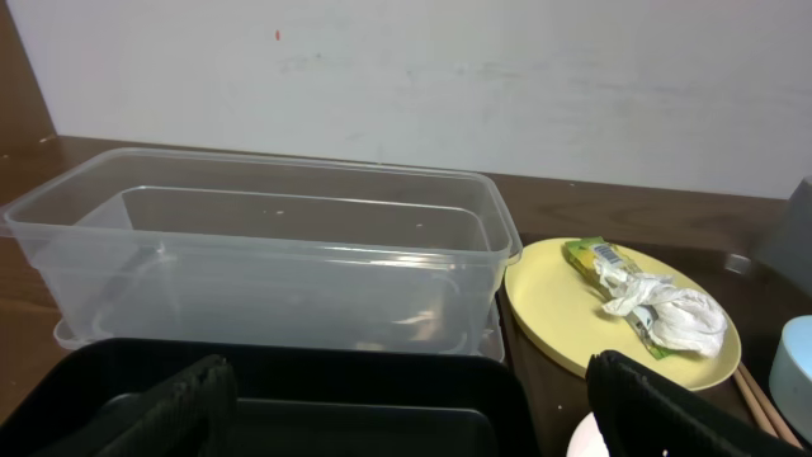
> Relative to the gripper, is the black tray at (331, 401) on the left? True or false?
true
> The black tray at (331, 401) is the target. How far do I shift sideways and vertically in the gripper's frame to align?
left 5.0 cm / down 14.5 cm
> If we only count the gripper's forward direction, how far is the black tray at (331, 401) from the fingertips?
11.9 cm
